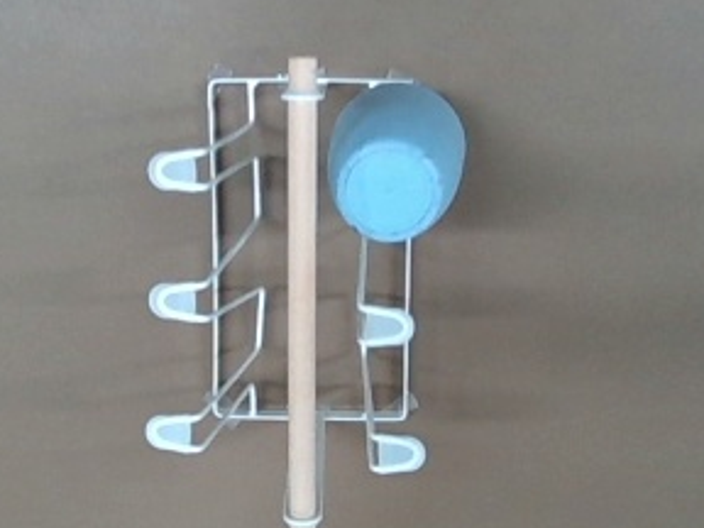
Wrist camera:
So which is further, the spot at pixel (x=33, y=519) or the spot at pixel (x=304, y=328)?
the spot at pixel (x=33, y=519)
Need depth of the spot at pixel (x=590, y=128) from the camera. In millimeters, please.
624 millimeters
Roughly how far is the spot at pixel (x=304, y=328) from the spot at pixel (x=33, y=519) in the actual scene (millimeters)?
336 millimeters
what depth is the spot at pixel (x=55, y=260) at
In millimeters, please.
640 millimeters
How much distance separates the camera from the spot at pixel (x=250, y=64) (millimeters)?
613 millimeters
